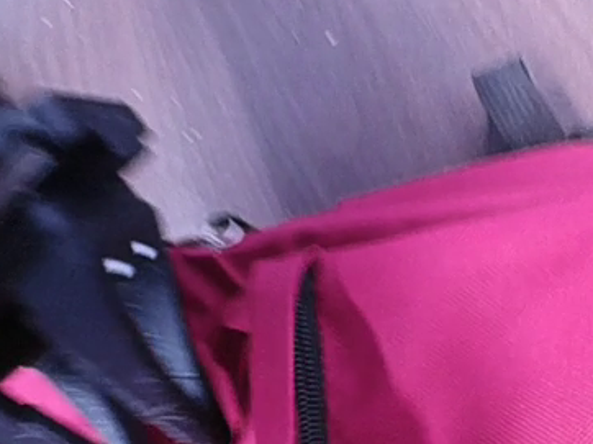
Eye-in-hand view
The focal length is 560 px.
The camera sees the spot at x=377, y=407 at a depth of 0.131m.
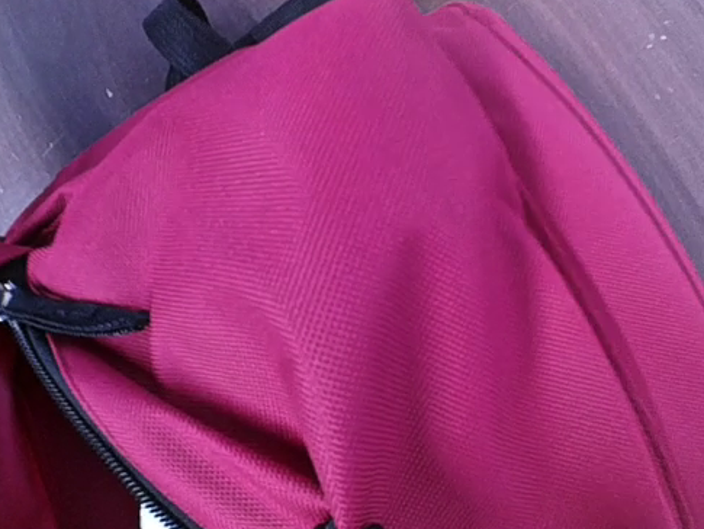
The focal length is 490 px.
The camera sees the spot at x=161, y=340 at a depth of 0.107m.
